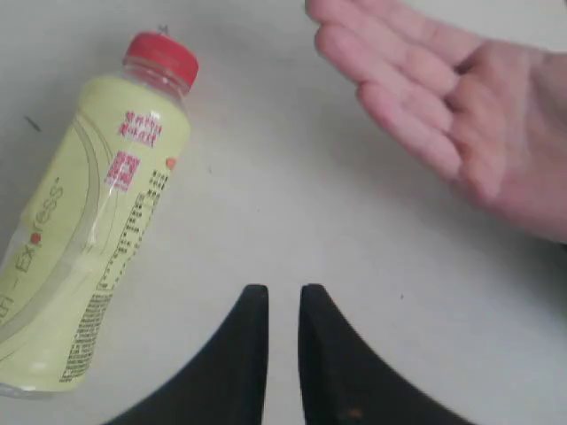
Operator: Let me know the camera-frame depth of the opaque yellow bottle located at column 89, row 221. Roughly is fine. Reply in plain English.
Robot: The camera is 215 mm from the opaque yellow bottle located at column 89, row 221.
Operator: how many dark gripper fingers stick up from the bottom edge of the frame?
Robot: There are two dark gripper fingers at the bottom edge.
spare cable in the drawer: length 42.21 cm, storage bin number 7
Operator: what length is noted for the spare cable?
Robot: The spare cable's noted length is 42.21 cm.
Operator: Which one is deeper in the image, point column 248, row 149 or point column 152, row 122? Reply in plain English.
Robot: It would be point column 248, row 149.
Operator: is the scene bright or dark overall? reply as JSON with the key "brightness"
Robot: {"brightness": "bright"}
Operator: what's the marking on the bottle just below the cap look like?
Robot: It's large pinkish-magenta printed characters on a pale yellow background.
